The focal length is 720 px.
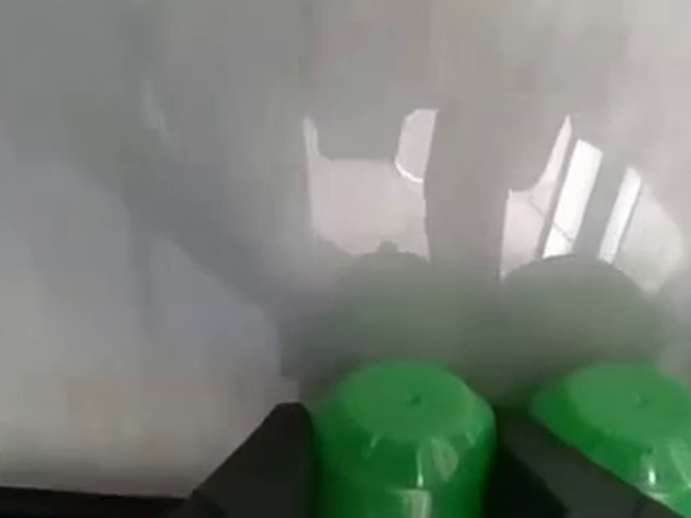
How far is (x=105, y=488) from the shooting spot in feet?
0.402

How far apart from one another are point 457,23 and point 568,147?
21 millimetres

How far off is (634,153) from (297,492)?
0.056 metres

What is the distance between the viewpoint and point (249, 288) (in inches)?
3.87

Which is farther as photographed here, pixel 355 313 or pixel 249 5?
pixel 355 313

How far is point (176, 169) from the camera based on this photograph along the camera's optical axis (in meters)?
0.088

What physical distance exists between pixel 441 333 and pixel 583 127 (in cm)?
3.4

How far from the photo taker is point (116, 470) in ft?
0.393

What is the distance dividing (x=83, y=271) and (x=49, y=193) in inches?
0.47

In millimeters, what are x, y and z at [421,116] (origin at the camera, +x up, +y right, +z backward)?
(16, 9, -85)

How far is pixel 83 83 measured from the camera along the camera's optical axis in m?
0.082

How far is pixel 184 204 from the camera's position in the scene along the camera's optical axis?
9.1cm

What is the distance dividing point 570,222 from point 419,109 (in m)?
0.025

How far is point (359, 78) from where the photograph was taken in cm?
8.2

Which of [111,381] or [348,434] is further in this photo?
[111,381]

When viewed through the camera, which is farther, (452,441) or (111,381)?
(111,381)

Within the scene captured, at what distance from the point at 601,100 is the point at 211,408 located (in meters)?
0.071

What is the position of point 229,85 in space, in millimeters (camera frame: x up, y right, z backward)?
(20, -13, -83)

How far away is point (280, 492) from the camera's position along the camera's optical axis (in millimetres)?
70

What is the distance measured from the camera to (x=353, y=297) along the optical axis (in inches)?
3.92

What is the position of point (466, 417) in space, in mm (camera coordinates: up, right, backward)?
(-19, 14, -85)
